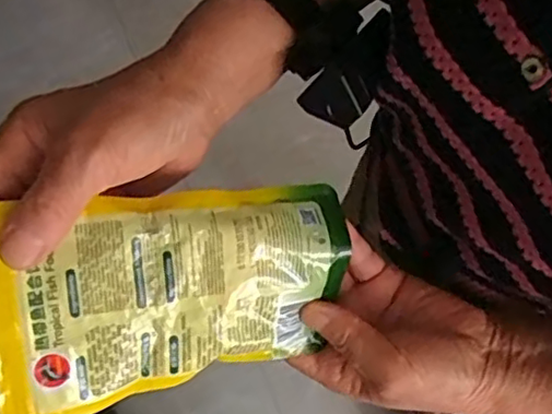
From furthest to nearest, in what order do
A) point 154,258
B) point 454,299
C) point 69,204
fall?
point 454,299, point 154,258, point 69,204

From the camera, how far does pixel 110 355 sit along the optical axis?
0.964ft

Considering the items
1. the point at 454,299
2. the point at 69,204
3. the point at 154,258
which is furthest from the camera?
the point at 454,299

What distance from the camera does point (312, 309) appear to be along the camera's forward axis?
13.08 inches

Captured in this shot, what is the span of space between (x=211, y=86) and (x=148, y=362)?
0.443 feet

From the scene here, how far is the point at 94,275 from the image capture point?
28.4 cm

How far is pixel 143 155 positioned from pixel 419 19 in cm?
13.7

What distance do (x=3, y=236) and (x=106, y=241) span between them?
0.136ft

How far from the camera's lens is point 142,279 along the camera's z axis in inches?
11.50

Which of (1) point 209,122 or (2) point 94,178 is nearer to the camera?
(2) point 94,178

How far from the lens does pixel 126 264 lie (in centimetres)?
28.9

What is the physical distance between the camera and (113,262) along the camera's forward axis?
11.28 inches

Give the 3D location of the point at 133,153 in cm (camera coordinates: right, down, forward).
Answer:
(-6.1, -2.3, 27.8)

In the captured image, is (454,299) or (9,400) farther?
(454,299)

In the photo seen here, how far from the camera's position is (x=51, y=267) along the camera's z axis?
11.07 inches

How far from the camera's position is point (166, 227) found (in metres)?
0.30

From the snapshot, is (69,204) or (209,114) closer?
(69,204)

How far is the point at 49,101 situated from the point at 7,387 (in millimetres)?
127

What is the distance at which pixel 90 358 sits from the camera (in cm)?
29.2

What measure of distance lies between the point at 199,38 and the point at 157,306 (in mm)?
126

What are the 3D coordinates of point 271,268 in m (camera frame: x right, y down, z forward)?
(-0.002, 0.030, 0.312)

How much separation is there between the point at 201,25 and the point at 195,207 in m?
0.09

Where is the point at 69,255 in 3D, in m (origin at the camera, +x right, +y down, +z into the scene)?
(-0.090, 0.021, 0.282)
